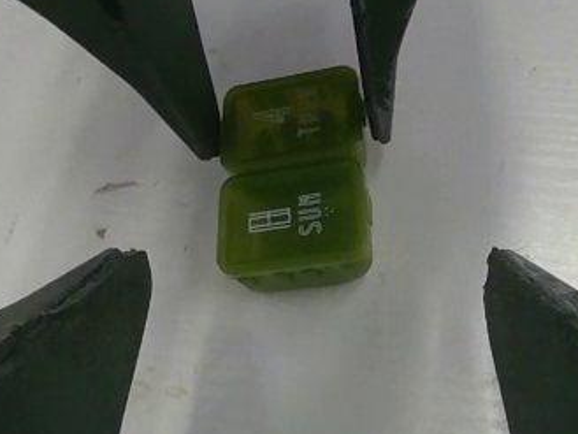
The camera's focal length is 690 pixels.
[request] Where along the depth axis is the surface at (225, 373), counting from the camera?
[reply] ~19.4 centimeters.
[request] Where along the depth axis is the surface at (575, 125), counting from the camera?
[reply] ~18.7 centimeters.
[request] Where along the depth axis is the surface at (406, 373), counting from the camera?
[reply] ~17.8 centimeters.
